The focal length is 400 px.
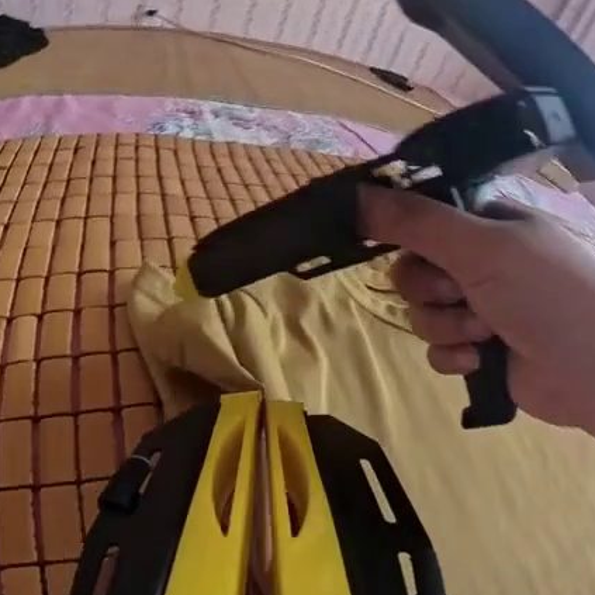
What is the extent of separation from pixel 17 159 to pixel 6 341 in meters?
0.282

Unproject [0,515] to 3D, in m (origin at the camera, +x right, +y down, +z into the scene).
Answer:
(-0.147, 0.098, 0.139)

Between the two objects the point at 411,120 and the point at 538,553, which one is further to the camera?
the point at 411,120

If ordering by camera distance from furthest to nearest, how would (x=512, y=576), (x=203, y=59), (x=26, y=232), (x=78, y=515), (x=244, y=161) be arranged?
(x=203, y=59), (x=244, y=161), (x=26, y=232), (x=512, y=576), (x=78, y=515)

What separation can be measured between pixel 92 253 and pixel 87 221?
4.9 centimetres

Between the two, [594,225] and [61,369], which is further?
[594,225]

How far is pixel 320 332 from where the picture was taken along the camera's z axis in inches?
11.61

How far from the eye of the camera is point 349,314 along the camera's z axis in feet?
1.048

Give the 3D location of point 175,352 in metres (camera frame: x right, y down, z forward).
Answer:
(-0.072, 0.031, 0.226)

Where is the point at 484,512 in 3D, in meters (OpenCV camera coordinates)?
(0.129, 0.136, 0.222)

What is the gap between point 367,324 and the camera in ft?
1.052

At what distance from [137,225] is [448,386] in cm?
29.4

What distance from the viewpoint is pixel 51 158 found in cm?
39.3

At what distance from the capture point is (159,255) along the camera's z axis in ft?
1.015

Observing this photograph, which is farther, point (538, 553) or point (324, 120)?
point (324, 120)

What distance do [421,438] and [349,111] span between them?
783 millimetres

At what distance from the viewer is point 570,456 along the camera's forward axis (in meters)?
0.289

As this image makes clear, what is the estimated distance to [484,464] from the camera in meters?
0.253

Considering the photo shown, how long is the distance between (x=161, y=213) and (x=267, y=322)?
0.547 feet

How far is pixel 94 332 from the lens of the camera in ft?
0.773

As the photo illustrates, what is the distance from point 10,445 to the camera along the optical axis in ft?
0.545

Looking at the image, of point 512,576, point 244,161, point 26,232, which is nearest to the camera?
point 512,576

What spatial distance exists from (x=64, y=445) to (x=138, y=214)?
0.757ft
